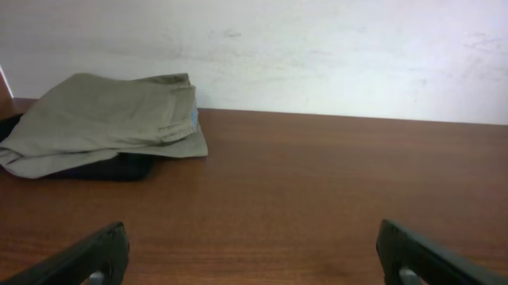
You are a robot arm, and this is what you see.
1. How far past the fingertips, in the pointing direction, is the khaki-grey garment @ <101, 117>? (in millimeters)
~324 millimetres
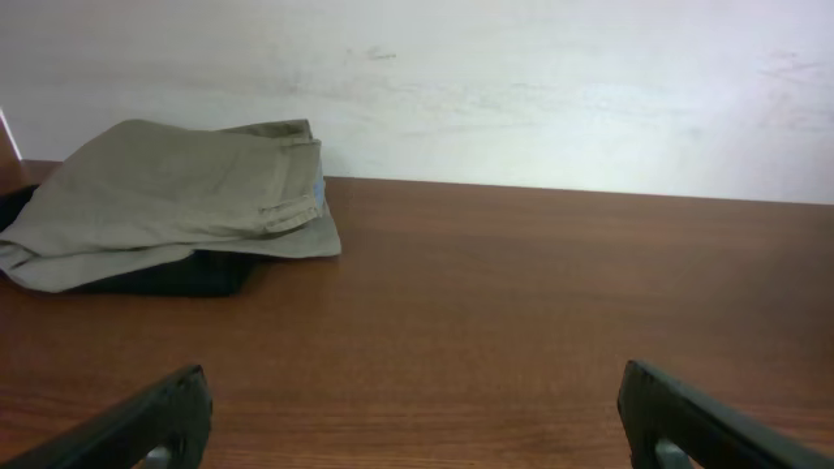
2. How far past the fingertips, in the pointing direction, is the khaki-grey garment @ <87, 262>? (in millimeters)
~236 millimetres
